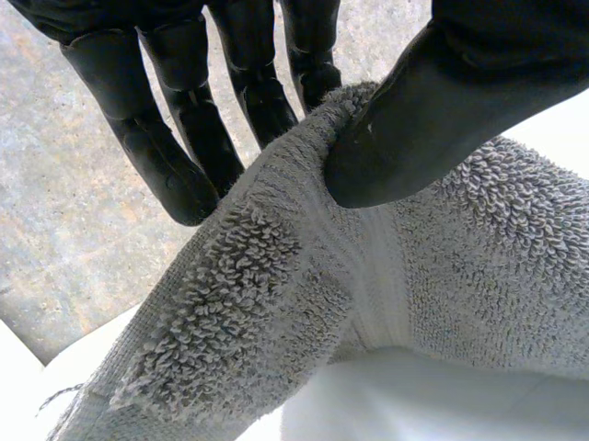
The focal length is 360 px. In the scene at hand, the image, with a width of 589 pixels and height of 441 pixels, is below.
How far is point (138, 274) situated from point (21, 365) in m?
0.213

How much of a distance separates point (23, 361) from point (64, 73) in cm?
45.4

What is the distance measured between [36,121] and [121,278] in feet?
0.930

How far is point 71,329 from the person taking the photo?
24.53 inches

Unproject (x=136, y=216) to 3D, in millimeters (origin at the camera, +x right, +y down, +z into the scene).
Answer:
(-276, -13, 626)

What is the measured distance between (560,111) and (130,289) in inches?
30.55

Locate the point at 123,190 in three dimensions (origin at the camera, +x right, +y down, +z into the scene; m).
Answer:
(-0.291, -0.056, 0.611)

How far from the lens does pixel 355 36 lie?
69.7cm

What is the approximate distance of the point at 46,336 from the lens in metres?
0.611

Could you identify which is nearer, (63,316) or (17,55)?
(17,55)

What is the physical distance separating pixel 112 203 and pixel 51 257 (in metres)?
0.132

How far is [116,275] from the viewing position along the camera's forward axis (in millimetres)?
632

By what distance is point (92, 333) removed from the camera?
2.061ft

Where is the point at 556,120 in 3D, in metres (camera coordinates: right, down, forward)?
(0.400, -0.158, 0.548)

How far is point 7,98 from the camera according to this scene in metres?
0.532

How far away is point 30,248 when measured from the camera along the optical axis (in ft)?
1.903

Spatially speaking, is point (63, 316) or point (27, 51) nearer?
point (27, 51)

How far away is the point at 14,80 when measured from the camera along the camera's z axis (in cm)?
53.0

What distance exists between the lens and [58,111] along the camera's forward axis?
557 millimetres

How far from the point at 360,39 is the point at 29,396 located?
821 millimetres
